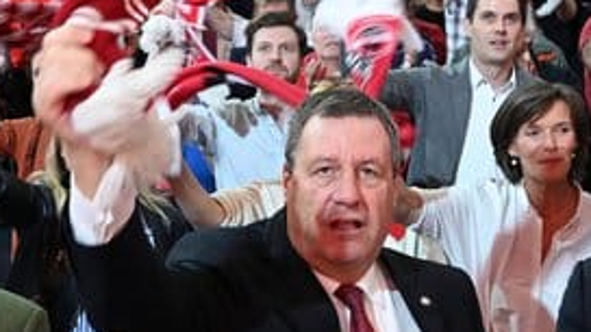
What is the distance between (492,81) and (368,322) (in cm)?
243

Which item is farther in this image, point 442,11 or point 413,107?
point 442,11

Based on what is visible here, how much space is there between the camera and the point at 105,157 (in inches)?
77.1

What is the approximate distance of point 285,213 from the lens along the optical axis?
230 cm

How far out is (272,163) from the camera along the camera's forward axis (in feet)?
14.3

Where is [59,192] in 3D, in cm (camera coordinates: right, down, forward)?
(-63, 7, 370)

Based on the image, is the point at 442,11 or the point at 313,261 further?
the point at 442,11

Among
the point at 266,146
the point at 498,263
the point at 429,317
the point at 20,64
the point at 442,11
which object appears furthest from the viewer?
the point at 442,11

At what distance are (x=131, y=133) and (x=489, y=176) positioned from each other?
8.33 ft

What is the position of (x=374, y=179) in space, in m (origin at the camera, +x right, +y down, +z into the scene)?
(0.12, 0.02, 2.19)

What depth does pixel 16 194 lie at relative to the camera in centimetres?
367

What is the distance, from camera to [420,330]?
2.26 metres

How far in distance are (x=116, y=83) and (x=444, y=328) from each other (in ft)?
2.30

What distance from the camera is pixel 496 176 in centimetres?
422

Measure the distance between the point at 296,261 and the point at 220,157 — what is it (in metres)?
2.32

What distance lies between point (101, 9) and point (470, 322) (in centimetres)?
79

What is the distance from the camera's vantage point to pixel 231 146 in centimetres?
450

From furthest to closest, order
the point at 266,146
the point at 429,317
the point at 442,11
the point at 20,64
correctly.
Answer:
the point at 442,11 → the point at 20,64 → the point at 266,146 → the point at 429,317

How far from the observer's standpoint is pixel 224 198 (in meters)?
3.63

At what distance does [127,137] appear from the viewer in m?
1.92

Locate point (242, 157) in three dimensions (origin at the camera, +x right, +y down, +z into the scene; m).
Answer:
(-0.17, -0.03, 4.46)

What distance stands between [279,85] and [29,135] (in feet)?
5.09

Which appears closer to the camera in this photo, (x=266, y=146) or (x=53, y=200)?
(x=53, y=200)
